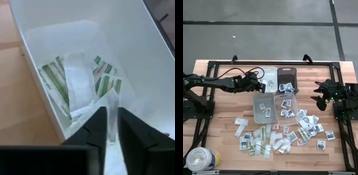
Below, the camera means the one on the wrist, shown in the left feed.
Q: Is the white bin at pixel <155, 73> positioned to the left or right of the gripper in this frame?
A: right
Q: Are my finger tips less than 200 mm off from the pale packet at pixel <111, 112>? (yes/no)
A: yes
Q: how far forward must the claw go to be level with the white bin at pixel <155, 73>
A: ~0.092 m
